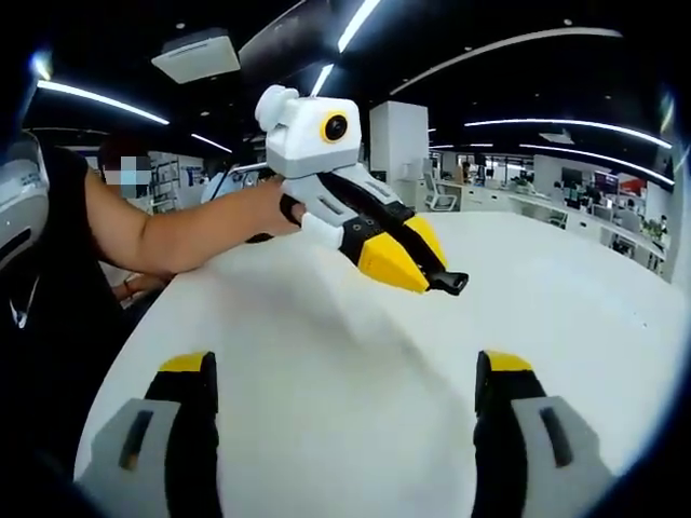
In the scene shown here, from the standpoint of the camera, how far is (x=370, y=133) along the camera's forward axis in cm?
486.9

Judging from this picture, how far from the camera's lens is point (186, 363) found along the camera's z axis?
0.079m

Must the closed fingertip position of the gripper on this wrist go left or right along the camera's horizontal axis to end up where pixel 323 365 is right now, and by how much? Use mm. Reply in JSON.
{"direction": "left", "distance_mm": 27}

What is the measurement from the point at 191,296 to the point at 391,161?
4744 millimetres

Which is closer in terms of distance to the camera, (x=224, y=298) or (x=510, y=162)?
(x=224, y=298)

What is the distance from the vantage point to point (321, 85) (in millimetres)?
3133

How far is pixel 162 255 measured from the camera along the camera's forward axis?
0.274 metres

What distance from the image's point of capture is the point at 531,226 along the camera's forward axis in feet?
1.946

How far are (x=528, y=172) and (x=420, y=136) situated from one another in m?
2.595

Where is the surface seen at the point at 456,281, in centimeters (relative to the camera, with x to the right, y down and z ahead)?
(7.5, 1.4, 13.9)

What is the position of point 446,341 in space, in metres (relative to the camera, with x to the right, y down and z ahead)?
(0.094, 0.075, 0.185)

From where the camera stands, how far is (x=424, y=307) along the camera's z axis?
0.775 feet

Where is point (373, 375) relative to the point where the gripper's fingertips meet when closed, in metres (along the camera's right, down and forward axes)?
(0.011, 0.031, 0.028)

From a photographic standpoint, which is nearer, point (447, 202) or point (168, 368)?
point (168, 368)

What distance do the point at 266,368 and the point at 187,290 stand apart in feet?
0.619

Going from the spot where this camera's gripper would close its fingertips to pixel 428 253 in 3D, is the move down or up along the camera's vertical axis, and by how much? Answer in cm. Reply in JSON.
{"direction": "up", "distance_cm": 6.0}

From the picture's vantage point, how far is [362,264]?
0.157 m

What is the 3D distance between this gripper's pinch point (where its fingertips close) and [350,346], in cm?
6.0

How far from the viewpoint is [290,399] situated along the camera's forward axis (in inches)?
5.19

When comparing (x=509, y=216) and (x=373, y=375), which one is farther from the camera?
(x=509, y=216)

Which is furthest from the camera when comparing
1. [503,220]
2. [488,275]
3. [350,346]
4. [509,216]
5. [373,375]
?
[509,216]

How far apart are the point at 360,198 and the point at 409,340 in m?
0.132

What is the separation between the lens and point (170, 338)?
0.555 ft

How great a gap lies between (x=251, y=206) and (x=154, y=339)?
18.4cm

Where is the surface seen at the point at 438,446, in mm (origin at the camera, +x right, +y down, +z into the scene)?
(57, 112, 94)

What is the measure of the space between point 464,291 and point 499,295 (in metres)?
0.049

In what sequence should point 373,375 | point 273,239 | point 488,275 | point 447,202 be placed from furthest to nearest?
1. point 447,202
2. point 273,239
3. point 488,275
4. point 373,375
